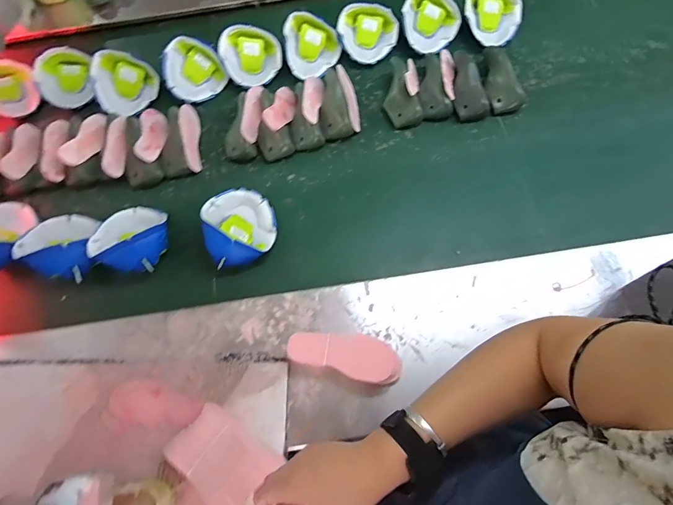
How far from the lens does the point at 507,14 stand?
0.89 meters

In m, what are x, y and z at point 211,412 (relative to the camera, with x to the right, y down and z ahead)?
(-0.182, 0.232, 0.547)

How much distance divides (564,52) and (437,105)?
0.36m

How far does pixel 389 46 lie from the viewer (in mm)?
880

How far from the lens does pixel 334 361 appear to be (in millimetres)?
573

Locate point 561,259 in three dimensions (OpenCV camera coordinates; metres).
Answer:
(0.395, 0.011, 0.660)

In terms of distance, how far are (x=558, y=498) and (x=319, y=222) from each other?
0.57 meters

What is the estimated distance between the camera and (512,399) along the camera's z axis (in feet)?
1.23

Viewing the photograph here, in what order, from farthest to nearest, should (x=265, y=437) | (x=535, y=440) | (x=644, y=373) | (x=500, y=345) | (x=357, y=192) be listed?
1. (x=357, y=192)
2. (x=265, y=437)
3. (x=500, y=345)
4. (x=535, y=440)
5. (x=644, y=373)

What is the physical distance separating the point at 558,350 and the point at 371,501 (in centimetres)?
23.4

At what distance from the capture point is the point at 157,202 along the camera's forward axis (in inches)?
30.00

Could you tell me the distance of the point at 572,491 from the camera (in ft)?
0.77

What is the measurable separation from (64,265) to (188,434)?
1.275ft

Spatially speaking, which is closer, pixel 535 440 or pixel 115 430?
pixel 535 440

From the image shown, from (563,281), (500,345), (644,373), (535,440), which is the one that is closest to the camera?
(644,373)

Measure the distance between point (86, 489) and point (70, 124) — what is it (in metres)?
0.74

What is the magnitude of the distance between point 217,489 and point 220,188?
0.54 metres

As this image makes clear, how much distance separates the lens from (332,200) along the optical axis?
74.2 centimetres

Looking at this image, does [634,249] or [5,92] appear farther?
[5,92]

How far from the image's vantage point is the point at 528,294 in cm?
63.9

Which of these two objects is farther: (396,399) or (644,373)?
(396,399)

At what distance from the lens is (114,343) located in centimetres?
62.3

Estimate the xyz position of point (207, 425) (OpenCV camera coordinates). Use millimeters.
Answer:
(-184, 246, 534)
